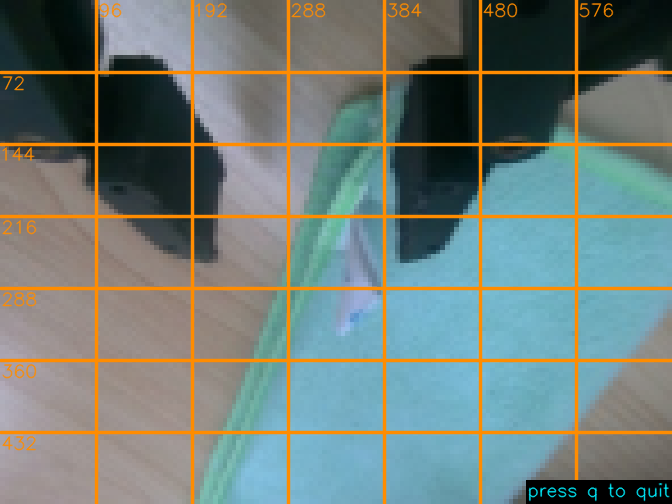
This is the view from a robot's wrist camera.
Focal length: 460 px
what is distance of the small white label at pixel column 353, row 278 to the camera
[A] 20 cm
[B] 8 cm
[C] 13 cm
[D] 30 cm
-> [C]
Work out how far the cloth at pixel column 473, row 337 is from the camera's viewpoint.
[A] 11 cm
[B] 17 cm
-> [B]
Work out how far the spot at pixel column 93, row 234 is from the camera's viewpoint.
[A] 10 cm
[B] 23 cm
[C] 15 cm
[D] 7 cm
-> [C]
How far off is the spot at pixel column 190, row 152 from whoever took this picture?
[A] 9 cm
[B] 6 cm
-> [A]
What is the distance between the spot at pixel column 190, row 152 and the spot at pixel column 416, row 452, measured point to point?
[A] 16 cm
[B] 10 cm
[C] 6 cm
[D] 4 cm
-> [A]
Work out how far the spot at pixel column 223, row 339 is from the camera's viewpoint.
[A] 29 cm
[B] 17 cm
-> [B]
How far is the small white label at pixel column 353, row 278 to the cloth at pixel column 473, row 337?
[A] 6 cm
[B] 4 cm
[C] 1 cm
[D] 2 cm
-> [A]
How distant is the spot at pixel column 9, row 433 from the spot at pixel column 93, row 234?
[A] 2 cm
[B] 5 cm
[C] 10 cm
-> [C]
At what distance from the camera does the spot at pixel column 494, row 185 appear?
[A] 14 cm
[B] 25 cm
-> [A]
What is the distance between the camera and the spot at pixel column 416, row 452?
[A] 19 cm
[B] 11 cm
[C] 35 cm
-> [A]
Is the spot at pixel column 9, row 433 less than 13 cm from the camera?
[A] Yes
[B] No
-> [B]
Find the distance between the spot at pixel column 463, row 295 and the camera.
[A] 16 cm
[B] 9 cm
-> [A]
